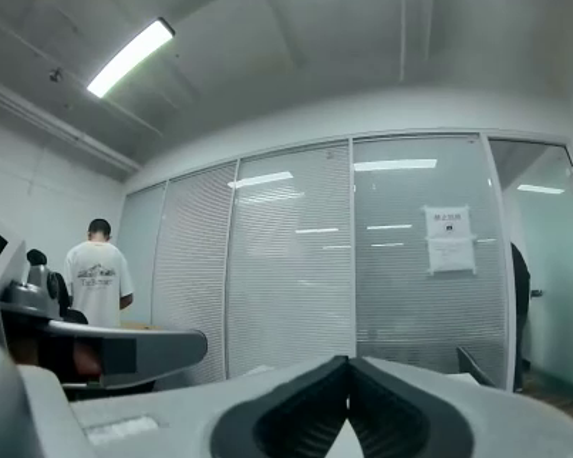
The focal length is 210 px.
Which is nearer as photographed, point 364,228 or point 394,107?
point 364,228

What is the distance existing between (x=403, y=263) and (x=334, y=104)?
164.7cm

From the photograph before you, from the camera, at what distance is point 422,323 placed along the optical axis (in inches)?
45.81

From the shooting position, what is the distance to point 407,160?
1.510 m

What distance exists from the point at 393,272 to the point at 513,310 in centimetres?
94.7

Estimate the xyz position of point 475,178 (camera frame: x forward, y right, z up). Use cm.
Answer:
(123.8, 140.5, 43.5)

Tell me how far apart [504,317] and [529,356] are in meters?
1.377

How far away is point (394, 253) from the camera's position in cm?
137.1

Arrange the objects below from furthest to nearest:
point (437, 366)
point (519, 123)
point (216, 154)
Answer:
point (216, 154)
point (519, 123)
point (437, 366)

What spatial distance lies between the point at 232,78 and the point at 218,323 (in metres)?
2.909

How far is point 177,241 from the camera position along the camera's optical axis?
2385 mm

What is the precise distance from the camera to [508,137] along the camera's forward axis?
3.849 ft

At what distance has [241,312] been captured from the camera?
1.795m

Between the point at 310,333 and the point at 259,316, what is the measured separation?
0.457 metres

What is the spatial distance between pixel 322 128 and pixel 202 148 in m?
1.493

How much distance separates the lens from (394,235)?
1405mm

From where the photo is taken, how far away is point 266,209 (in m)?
1.937

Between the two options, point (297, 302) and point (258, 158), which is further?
point (258, 158)

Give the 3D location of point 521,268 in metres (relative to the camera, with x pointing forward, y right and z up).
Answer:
(1.197, 2.073, -0.309)

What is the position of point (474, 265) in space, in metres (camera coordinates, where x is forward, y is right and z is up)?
(1.103, 1.266, -0.229)

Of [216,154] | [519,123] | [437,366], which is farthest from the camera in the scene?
[216,154]

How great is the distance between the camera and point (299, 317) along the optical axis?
5.111 ft

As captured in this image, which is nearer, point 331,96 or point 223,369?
point 223,369
